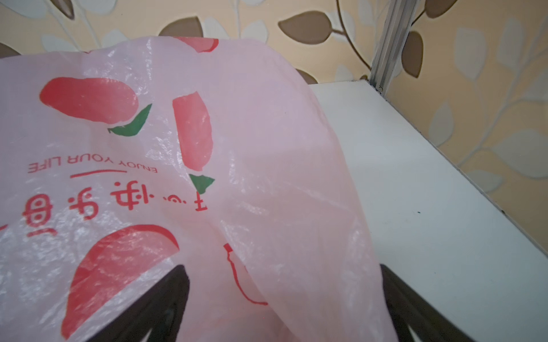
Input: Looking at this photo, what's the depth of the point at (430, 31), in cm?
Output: 33.8 centimeters.
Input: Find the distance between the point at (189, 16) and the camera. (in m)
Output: 0.352 meters.
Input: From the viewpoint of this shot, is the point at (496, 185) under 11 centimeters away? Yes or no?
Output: No.
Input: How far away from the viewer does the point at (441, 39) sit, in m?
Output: 0.319 meters.
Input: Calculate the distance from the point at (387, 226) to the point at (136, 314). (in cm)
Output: 20.2 centimeters.
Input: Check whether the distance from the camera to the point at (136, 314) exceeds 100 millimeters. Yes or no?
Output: No.
